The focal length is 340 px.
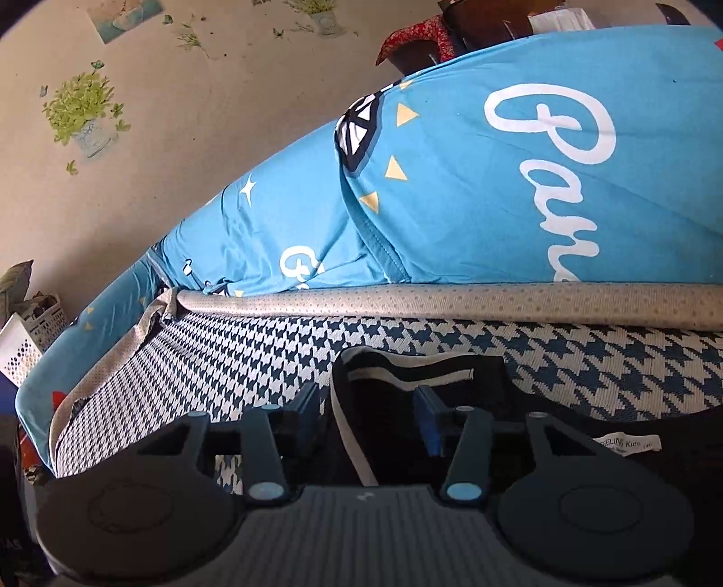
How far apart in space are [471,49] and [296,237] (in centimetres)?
120.7

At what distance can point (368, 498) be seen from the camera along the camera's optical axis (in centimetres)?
5.4

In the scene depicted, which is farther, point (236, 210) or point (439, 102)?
point (236, 210)

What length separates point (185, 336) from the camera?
1.775 feet

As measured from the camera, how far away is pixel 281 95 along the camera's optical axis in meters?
1.23

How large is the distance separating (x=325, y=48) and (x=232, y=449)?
1.78m

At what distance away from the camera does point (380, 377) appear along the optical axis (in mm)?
186

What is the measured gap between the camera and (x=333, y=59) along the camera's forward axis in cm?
129.7

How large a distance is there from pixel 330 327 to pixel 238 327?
18.8 centimetres

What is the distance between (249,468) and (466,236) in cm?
21.8

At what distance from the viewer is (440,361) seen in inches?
7.06

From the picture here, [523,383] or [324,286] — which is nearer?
[523,383]

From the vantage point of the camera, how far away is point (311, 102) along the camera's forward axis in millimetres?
1301

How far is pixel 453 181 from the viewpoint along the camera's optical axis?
22.1 cm

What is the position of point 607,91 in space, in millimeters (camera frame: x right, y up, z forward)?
(141, 129, 123)

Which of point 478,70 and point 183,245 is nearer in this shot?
point 478,70

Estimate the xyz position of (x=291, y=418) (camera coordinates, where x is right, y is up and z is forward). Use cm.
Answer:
(-2.1, -3.0, 9.2)

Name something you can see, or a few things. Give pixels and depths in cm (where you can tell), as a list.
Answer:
- beige wall (189, 149): 110.3 cm
- white basket (27, 338)
- black garment (406, 402)
- blue printed bedsheet (452, 212): 23.3 cm
